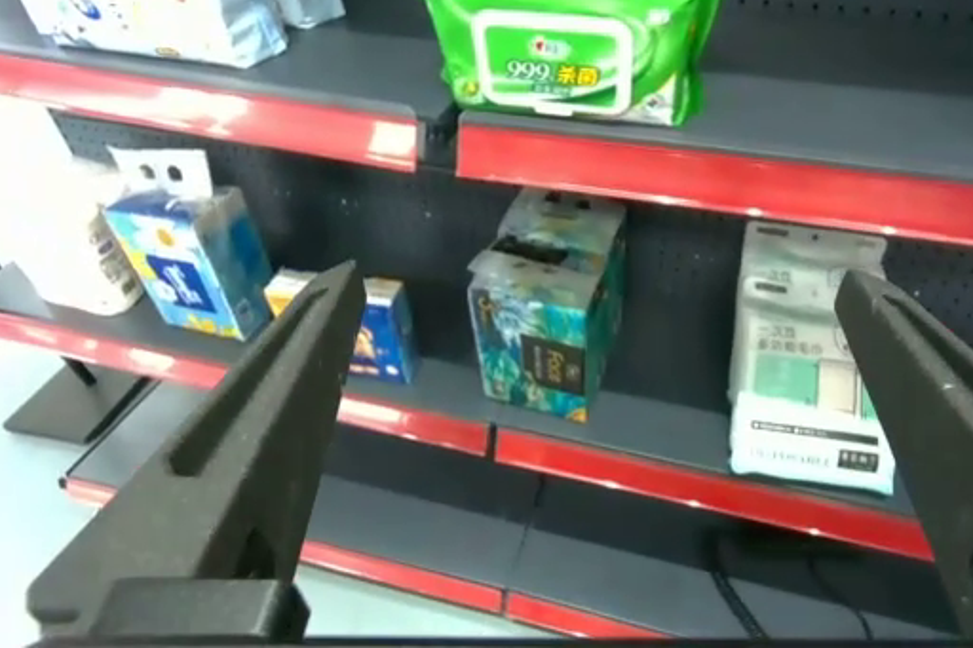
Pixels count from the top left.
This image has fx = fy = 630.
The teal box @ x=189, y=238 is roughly 15.1 centimeters across.
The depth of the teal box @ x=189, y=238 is 71.9 centimeters.
